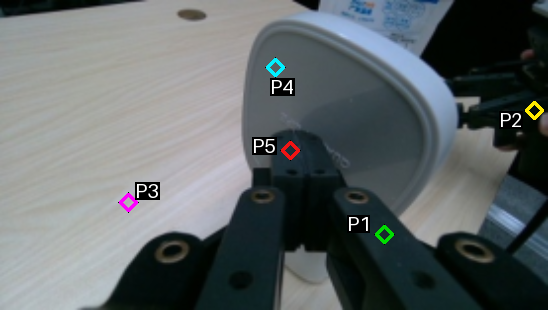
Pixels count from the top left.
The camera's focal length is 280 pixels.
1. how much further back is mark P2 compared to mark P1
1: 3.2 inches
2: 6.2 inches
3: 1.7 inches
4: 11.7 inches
2
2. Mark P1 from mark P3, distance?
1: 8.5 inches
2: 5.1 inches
1
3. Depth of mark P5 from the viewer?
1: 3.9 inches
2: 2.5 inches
1
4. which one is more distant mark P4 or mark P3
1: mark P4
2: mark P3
2
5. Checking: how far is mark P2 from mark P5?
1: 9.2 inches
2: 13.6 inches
1
